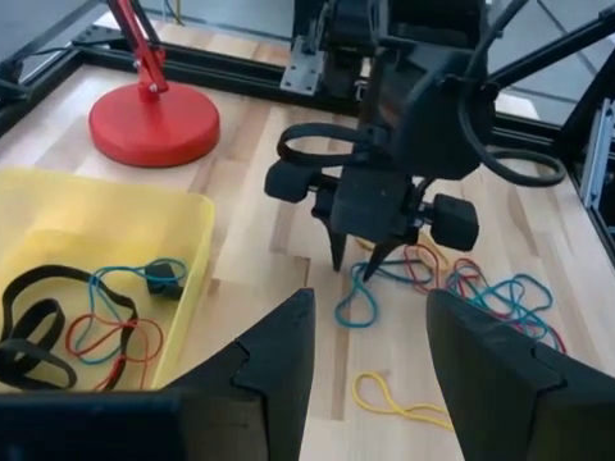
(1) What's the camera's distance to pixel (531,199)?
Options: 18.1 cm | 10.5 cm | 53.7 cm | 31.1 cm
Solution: 53.7 cm
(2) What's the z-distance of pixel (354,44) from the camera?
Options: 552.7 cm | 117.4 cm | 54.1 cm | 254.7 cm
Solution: 54.1 cm
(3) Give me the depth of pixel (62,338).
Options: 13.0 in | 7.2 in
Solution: 13.0 in
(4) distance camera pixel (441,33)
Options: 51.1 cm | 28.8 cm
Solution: 28.8 cm
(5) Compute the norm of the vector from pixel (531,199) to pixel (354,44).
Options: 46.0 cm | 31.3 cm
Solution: 31.3 cm
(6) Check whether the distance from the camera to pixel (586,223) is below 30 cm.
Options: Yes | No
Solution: No
